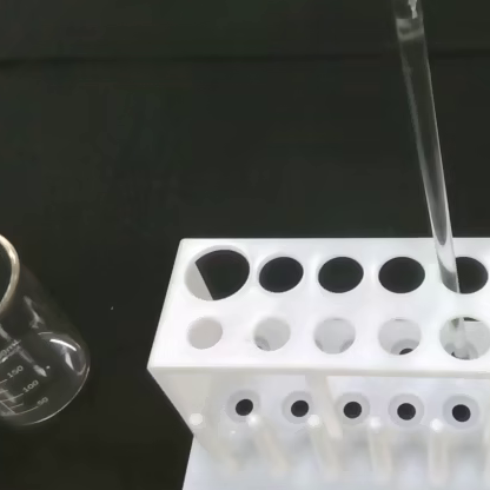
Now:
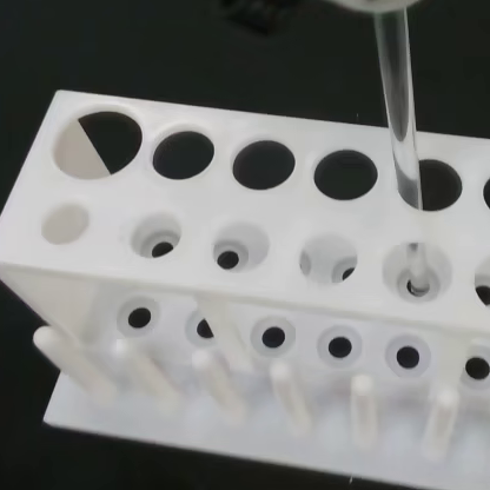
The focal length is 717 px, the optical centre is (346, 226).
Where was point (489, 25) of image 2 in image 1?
[483, 144]
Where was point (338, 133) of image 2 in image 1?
[392, 245]
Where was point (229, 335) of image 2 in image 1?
[327, 406]
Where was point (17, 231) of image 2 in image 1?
[171, 343]
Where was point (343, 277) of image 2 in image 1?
[400, 355]
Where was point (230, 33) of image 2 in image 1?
[280, 174]
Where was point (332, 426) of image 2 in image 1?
[411, 473]
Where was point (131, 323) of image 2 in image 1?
[238, 412]
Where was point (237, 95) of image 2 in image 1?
[293, 222]
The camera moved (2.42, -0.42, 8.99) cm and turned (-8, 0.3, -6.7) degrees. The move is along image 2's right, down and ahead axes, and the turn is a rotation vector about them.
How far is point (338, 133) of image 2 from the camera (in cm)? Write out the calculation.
Same point in image 1: (392, 245)
Lens distortion: small
Without the rotation = (392, 245) rotated by (8, -0.3, 6.7) degrees = (392, 150)
Disparity in x = 392 - 338 = 54 px
Pixels from centre = 392 - 346 = 46 px
Depth = (focal length * move right - pixels from centre * move ahead) / disparity = (717 * 2.42 - 46 * 8.99) / 54 = (1735.14 - 413.54) / 54 = 1321.6 / 54 = 24.5 cm
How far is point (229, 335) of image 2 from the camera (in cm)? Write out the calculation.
Same point in image 1: (327, 406)
Lens distortion: small
Without the rotation = (327, 406) rotated by (8, -0.3, 6.7) degrees = (309, 299)
Disparity in x = 309 - 229 = 80 px
Pixels from centre = 309 - 346 = -37 px
Depth = (focal length * move right - pixels from centre * move ahead) / disparity = (717 * 2.42 - (-37) * 8.99) / 80 = (1735.14 - (-332.63)) / 80 = 2067.77 / 80 = 25.8 cm
